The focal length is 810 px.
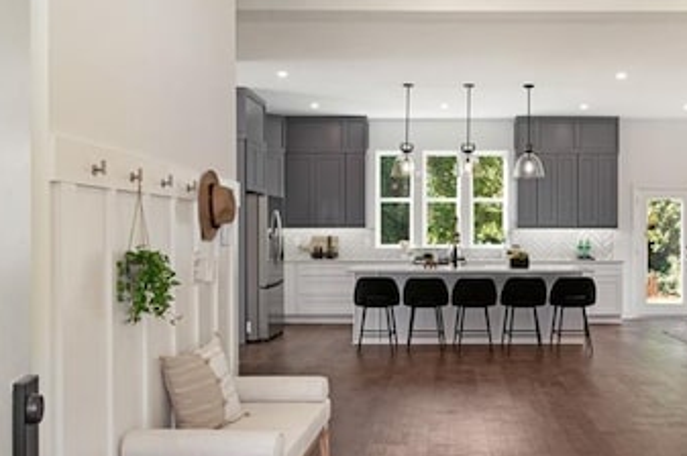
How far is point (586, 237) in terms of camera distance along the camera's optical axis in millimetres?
11684

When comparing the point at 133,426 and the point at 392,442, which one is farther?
the point at 392,442

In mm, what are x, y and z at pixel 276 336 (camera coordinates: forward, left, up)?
(10249, 807, -1352)

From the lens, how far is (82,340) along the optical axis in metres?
2.89

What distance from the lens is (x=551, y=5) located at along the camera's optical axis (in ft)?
18.6

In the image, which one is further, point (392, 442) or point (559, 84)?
point (559, 84)

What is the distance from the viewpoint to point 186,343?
3.94 metres

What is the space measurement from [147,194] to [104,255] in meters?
0.46

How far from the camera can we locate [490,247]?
38.7 feet

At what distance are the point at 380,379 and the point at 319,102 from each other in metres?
4.61

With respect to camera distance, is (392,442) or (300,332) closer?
(392,442)

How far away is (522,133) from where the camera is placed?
458 inches

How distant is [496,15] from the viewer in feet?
19.1

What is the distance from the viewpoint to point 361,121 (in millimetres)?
11753

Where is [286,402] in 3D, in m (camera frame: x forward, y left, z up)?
(4.23, 0.28, -0.89)

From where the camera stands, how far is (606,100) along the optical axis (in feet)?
33.3

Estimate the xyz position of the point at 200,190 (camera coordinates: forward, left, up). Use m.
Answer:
(4.15, 0.69, 0.19)

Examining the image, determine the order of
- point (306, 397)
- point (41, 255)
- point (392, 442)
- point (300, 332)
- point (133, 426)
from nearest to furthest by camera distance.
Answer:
point (41, 255)
point (133, 426)
point (306, 397)
point (392, 442)
point (300, 332)

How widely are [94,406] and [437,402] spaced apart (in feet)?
12.1

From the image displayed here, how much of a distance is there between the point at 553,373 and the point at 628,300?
5061 mm

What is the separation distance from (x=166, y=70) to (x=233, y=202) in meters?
0.98

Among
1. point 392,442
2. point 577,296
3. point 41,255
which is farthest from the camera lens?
point 577,296

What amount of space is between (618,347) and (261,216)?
4.45 meters
